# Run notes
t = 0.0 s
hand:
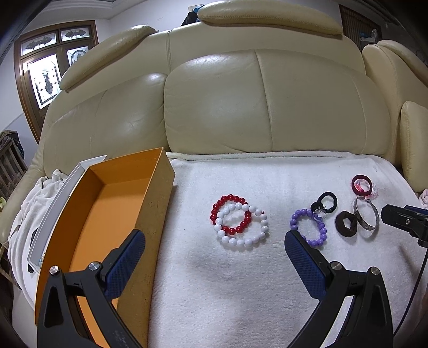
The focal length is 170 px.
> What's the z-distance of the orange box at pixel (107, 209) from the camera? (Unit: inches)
10.3 inches
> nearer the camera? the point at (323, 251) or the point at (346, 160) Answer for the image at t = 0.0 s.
the point at (323, 251)
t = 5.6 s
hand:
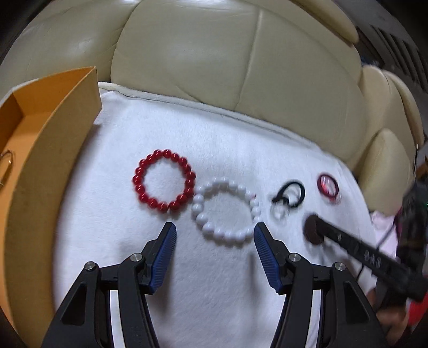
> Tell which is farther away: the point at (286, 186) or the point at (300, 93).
the point at (300, 93)
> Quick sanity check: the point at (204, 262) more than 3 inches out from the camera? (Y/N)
Y
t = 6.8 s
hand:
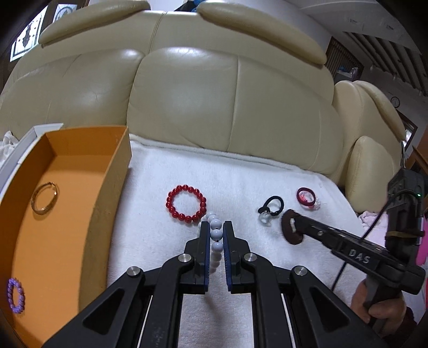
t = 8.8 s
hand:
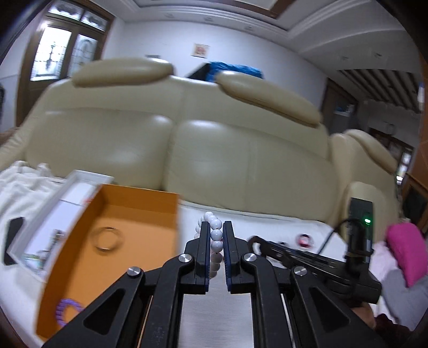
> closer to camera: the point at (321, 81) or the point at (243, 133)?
the point at (243, 133)
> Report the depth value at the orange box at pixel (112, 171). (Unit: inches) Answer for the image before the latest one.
6.8 inches
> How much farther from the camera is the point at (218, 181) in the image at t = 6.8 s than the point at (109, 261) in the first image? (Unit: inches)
8.6 inches
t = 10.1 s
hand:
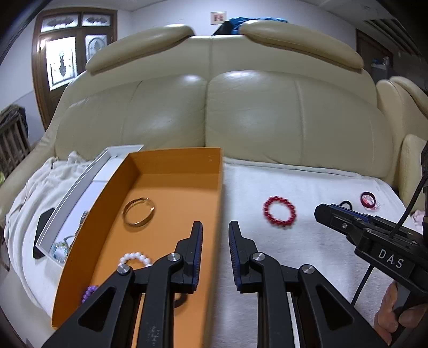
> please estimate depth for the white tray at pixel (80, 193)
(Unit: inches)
11.8 inches
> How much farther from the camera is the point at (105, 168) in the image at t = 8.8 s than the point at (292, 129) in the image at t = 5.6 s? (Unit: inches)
5.6 inches
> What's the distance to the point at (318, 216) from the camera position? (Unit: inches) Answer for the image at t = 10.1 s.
5.2 inches
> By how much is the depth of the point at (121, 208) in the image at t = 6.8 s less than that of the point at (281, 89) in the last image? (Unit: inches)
5.7 inches
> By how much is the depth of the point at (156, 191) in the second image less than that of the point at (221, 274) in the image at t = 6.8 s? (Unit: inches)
1.3 inches
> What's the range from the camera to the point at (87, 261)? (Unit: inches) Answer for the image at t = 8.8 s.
8.3 inches
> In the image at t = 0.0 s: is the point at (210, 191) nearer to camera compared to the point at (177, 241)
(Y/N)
N
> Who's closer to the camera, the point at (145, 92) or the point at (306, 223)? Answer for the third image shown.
the point at (306, 223)
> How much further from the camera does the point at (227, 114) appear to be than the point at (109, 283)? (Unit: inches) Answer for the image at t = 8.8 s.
15.2 inches
